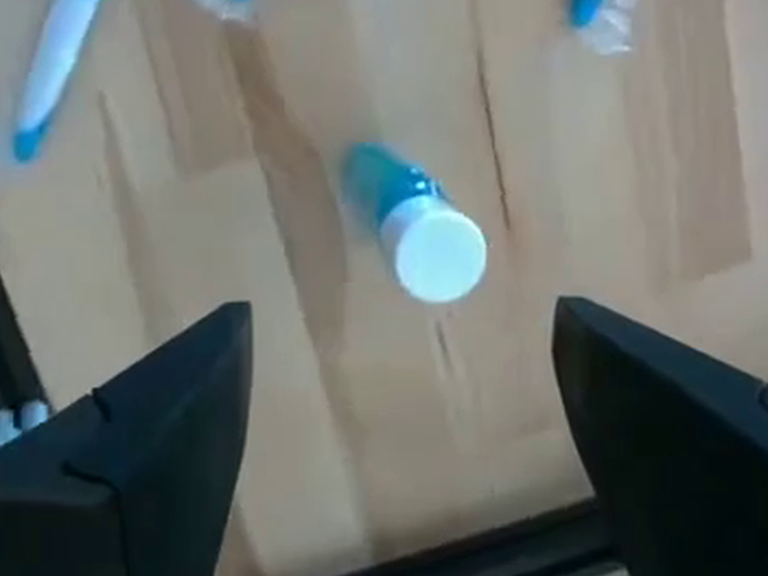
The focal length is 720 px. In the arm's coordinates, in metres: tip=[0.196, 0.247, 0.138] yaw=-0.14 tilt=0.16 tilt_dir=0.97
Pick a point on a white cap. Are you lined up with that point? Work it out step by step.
White cap: pixel (416, 233)
Where the gripper would land: (350, 182)
Gap right in the picture ~ 0.011 m
Gap up in the picture ~ 0.001 m
Picture right, in the arm's axes = (cos(yaw), sin(yaw)) = (cos(-0.14), sin(-0.14)) = (0.990, -0.140)
Picture up, in the arm's axes = (-sin(yaw), cos(yaw)) = (0.140, 0.990)
Move = gap right * picture right + gap up * picture up = 0.011 * (0.990, -0.140) + 0.001 * (0.140, 0.990) = (0.011, -0.001) m
Target = tip + move = (0.196, 0.247) + (0.011, -0.001) = (0.207, 0.246) m
Length of the move = sqrt(0.011**2 + (-0.001)**2) = 0.011 m
Lined up (within 0.02 m)? 0.011 < 0.02, so yes
